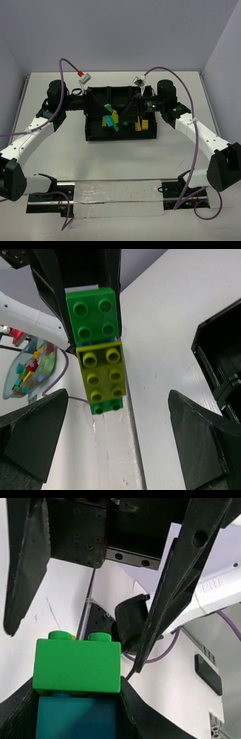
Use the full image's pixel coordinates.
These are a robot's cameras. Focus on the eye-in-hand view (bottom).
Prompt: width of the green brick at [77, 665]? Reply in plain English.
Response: 1.8 cm, roughly.

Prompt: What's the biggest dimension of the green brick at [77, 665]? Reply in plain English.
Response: 2.9 cm end to end.

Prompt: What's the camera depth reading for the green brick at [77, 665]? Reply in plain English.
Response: That's 11.2 cm.

